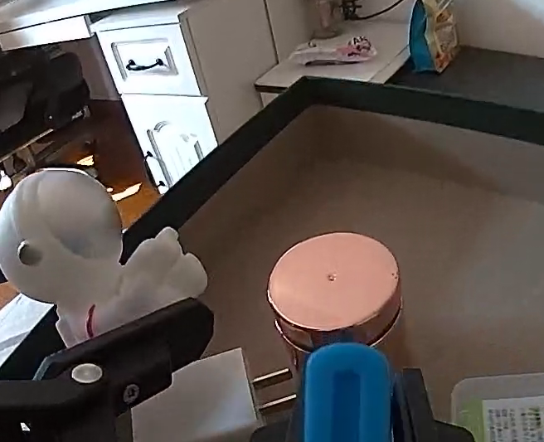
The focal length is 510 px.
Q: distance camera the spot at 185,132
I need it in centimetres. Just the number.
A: 116.2
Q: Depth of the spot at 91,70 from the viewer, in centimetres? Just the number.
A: 218.8
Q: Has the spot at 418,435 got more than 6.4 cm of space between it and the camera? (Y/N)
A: Y
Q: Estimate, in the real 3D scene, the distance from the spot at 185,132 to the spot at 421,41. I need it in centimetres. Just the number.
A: 57.0
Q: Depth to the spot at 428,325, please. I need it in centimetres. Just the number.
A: 20.8
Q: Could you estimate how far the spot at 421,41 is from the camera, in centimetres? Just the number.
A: 105.9
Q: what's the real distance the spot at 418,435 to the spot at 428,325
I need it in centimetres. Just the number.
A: 13.1
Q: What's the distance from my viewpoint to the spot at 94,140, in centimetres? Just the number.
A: 210.3
